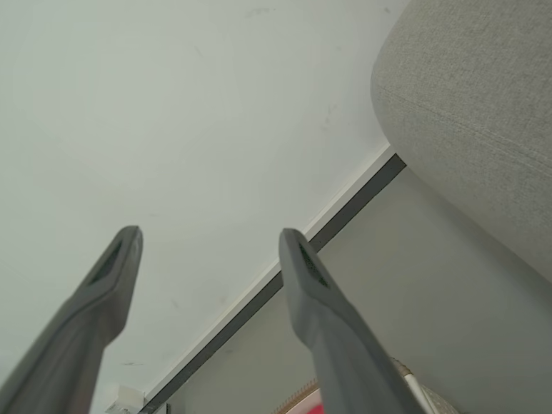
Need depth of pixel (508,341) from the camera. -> About 49.0 cm.
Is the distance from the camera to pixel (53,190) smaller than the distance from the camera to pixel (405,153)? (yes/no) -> No.
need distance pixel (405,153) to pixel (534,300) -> About 27.0 cm.
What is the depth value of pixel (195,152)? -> About 66.2 cm.
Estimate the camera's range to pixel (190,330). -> About 90.6 cm.
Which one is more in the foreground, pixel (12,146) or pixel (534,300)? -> Pixel (534,300).
